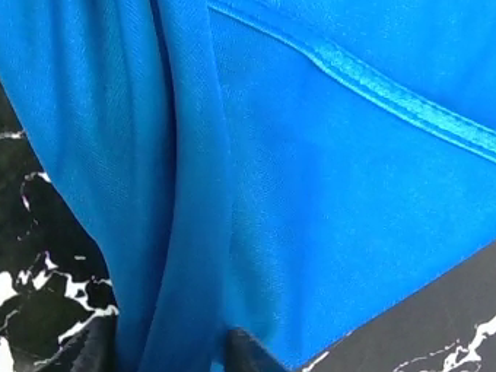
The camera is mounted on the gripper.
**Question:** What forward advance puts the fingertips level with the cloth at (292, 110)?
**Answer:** Approx. 0.054 m.

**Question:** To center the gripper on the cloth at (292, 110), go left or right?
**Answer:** Right.

